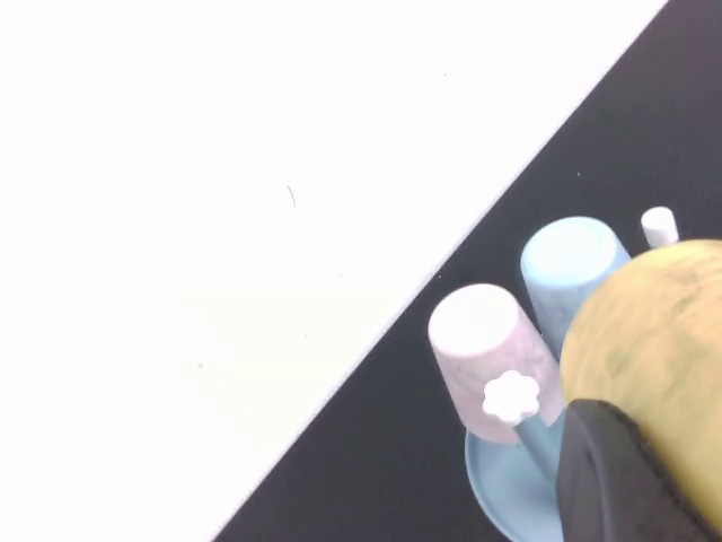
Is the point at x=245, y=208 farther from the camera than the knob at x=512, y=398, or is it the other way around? The point at x=245, y=208
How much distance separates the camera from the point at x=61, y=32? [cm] Roughly 40.7cm
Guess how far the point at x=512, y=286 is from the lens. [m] Roughly 0.669m
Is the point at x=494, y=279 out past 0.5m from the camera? Yes
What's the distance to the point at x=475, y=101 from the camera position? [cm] Roughly 69.6cm
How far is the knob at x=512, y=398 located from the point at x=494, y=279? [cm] Roughly 31.4cm
